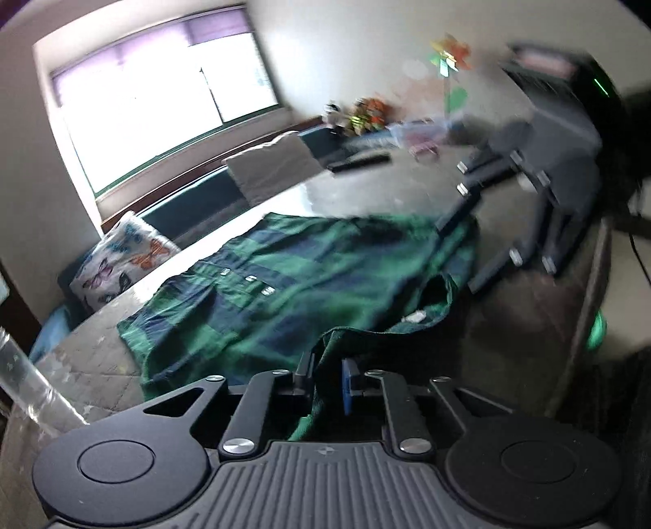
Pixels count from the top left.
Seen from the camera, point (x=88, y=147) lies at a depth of 5.8 ft.
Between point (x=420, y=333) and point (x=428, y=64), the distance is 6.1 ft.
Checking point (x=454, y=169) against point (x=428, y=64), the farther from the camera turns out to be point (x=428, y=64).
